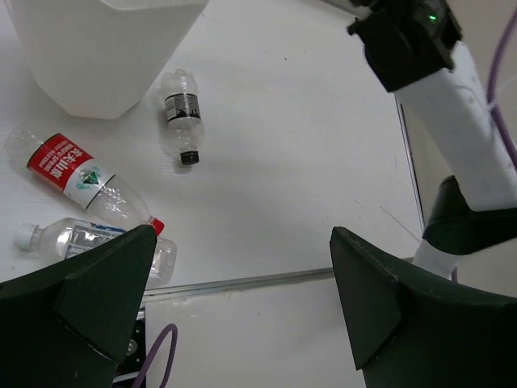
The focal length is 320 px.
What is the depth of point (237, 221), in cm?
58.4
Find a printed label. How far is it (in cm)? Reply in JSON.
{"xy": [180, 105], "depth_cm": 51.7}
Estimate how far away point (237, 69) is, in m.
0.656
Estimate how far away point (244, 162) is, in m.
0.617
